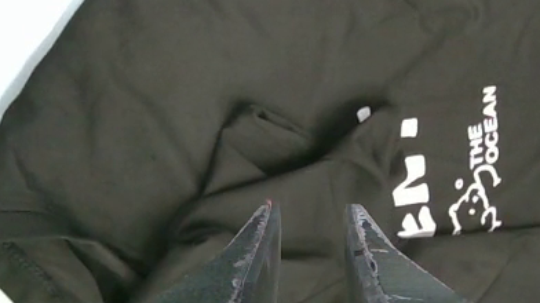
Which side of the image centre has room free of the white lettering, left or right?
left
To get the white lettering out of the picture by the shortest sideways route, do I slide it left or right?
right
